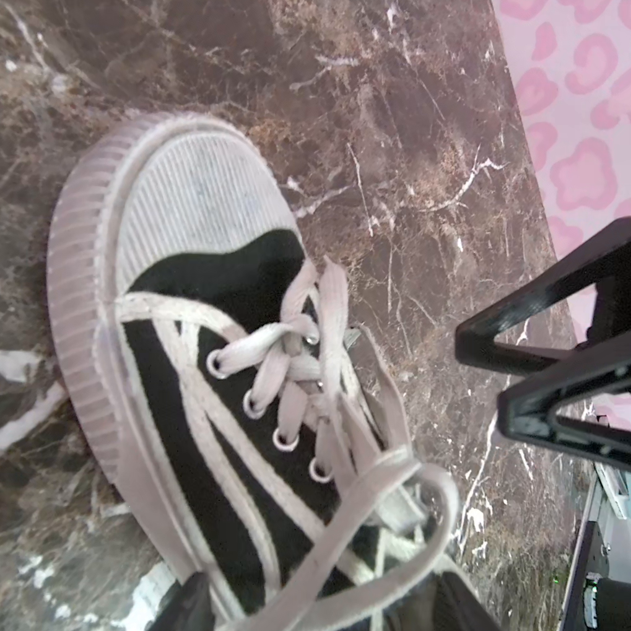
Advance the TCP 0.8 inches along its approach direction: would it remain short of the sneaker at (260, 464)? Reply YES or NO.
YES
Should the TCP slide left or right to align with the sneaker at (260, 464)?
Left
